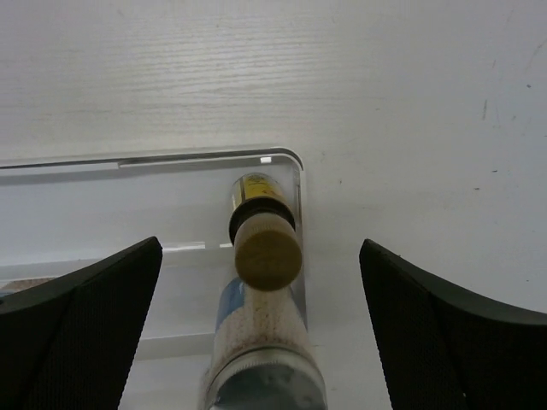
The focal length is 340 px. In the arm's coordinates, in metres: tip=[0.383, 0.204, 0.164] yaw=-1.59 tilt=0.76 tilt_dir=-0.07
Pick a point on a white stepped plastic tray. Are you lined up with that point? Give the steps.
White stepped plastic tray: pixel (73, 213)
Going straight down, the gripper lands at: (259, 247)
Offset right in the picture: about -0.153 m
Offset up in the picture: about -0.004 m
Picture right, in the arm's axes = (cos(yaw), sin(yaw)) = (cos(-1.59), sin(-1.59)) = (-0.019, -1.000)
Picture up, in the arm's axes = (-sin(yaw), cos(yaw)) = (1.000, -0.019)
Move = offset right * picture right + offset up * picture up = -0.153 * (-0.019, -1.000) + (-0.004) * (1.000, -0.019) = (-0.001, 0.153) m
Goal = tip + move = (0.383, 0.204) + (-0.001, 0.153) = (0.382, 0.357) m
Distance to move = sqrt((-0.001)^2 + 0.153^2) = 0.153 m
Lined up (within 0.02 m)? 0.153 >= 0.02, so no
